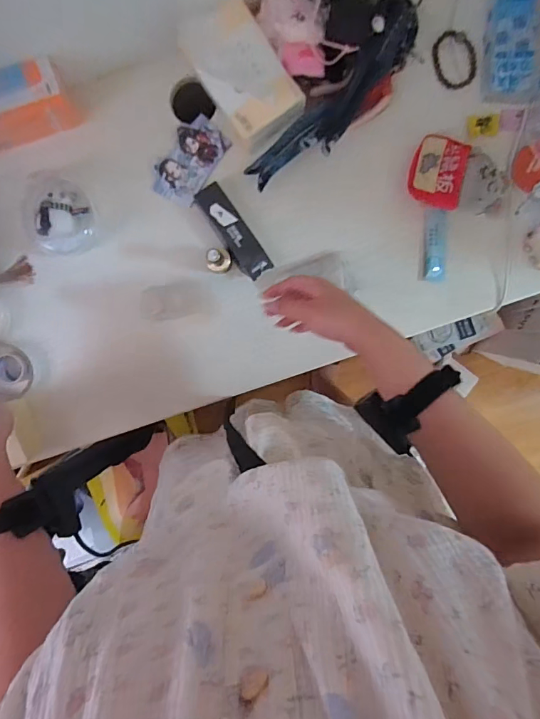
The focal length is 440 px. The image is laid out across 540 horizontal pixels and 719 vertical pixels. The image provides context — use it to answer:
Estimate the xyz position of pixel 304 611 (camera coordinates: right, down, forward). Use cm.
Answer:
(1.8, 12.8, 22.2)

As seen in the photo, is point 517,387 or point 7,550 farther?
point 517,387

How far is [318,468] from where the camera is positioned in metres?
0.295

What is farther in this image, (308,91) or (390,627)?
(308,91)

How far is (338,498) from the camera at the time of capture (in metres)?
0.264

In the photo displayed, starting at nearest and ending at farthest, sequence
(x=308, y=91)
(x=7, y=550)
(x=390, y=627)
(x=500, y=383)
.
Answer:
(x=390, y=627) → (x=7, y=550) → (x=308, y=91) → (x=500, y=383)

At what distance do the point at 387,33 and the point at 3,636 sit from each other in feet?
2.503

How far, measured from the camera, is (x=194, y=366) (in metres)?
0.659

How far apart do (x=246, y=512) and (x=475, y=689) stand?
202 millimetres

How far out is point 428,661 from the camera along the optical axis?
190 millimetres

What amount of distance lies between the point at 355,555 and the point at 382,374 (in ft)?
0.806

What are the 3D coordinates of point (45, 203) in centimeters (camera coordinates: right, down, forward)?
(-29.6, -20.6, 57.6)

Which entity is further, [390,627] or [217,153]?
[217,153]

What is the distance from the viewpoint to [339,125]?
1.836ft

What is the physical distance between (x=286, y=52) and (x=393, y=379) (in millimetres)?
426

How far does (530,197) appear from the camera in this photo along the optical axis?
61.5 centimetres

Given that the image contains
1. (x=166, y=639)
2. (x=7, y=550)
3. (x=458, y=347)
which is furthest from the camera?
(x=458, y=347)

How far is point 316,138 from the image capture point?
1.839 ft

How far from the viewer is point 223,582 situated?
275mm

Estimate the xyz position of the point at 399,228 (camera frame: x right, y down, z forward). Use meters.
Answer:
(0.187, -0.190, 0.632)

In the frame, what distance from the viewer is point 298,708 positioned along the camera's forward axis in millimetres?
186

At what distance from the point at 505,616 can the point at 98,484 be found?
1.005 metres

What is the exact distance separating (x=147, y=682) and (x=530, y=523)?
299 millimetres
